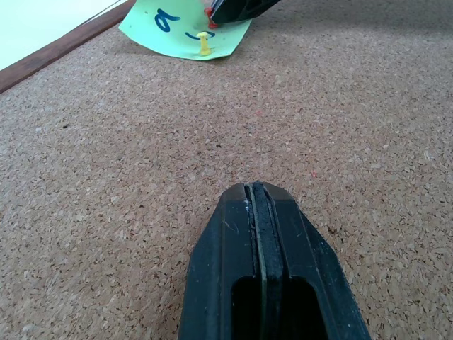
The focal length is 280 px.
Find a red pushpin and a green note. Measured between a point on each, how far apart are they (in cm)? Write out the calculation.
Red pushpin: pixel (208, 10), depth ≈ 19.7 cm
Green note: pixel (165, 26), depth ≈ 18.5 cm
Gap across the image ≈ 3.3 cm
Depth gap = 19.7 - 18.5 = 1.2 cm
Distance = sqrt(gap across the image^2 + depth gap^2) = sqrt(3.3^2 + 1.2^2) = 3.5 cm
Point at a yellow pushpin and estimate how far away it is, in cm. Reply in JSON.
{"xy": [205, 51], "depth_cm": 17.6}
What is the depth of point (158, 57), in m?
0.18
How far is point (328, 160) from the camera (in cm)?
11.9
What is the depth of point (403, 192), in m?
0.11
